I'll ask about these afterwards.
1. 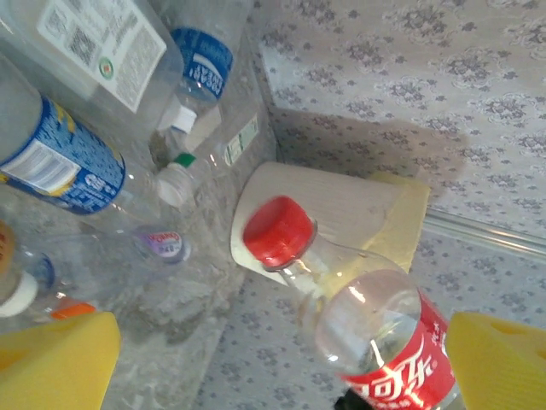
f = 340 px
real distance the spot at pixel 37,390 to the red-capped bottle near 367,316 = 12.3 centimetres.
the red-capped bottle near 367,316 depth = 15.0 centimetres.
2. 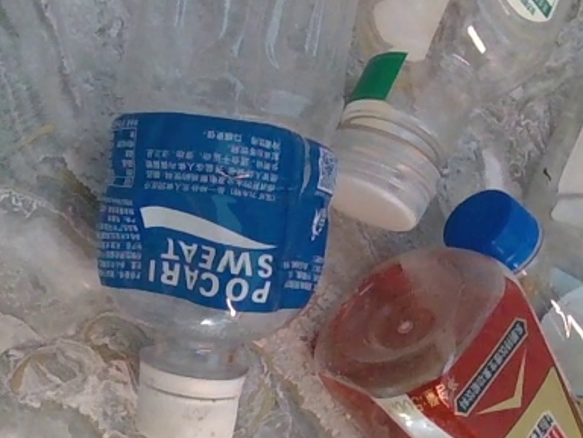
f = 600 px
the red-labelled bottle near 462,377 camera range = 18.4 centimetres.
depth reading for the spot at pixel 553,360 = 20.8 centimetres.
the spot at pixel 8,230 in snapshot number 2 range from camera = 17.3 centimetres.
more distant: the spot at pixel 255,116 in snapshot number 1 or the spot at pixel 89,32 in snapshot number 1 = The spot at pixel 255,116 in snapshot number 1.
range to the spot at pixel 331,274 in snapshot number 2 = 23.8 centimetres.
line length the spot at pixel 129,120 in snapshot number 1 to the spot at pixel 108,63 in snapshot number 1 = 4.2 centimetres.
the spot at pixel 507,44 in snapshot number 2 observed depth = 20.4 centimetres.
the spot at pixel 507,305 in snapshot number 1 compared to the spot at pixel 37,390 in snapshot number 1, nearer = The spot at pixel 37,390 in snapshot number 1.
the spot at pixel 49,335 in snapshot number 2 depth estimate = 18.0 centimetres.
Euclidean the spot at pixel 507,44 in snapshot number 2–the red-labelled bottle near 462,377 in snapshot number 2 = 10.7 centimetres.
